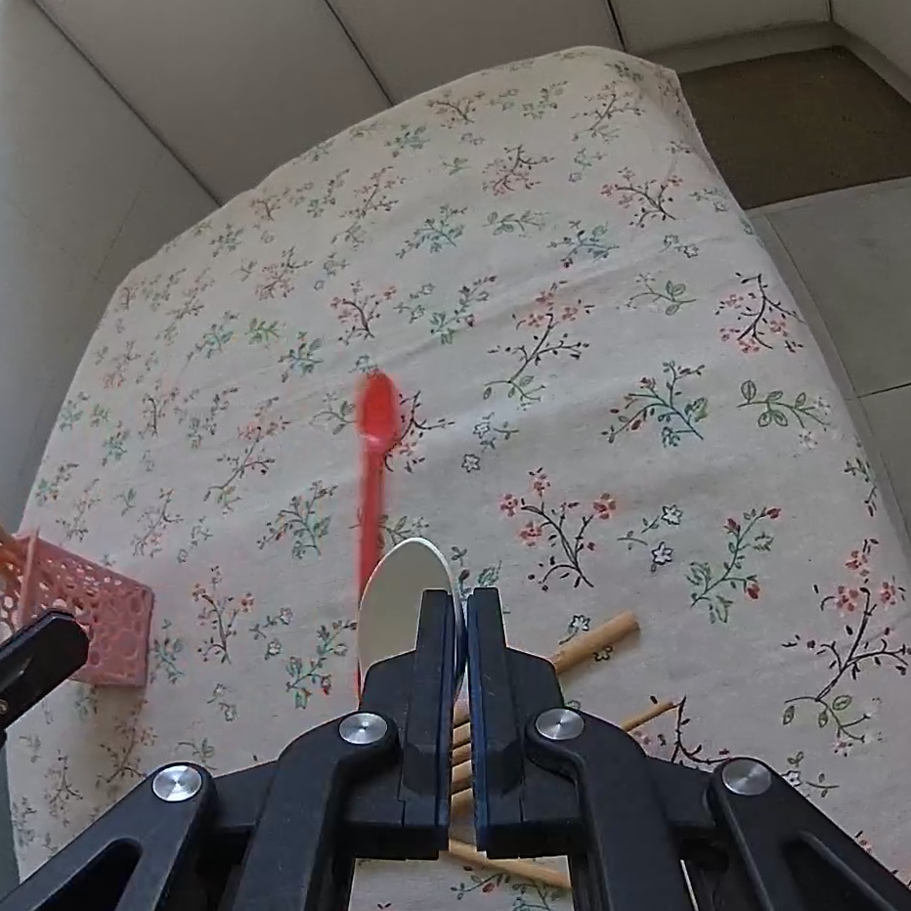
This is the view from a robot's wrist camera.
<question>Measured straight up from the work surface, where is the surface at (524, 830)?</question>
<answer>about 6.8 inches</answer>
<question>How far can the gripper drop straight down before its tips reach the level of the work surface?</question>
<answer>about 5.1 inches</answer>
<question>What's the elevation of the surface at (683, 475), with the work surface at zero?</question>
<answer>about 0.0 inches</answer>
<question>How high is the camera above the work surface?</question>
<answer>about 9.8 inches</answer>
